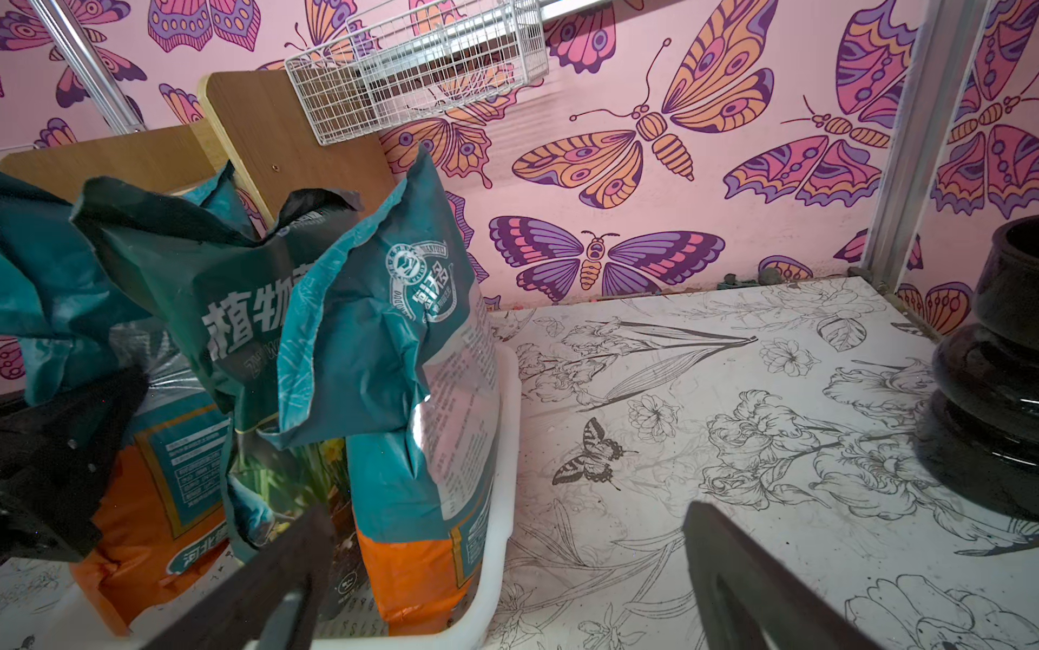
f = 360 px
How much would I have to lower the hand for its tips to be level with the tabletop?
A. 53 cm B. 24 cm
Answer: B
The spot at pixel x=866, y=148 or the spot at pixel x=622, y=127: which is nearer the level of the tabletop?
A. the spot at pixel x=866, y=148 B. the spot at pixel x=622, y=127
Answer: A
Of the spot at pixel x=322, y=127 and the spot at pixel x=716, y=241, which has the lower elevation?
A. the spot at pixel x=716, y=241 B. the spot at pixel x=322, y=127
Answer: A
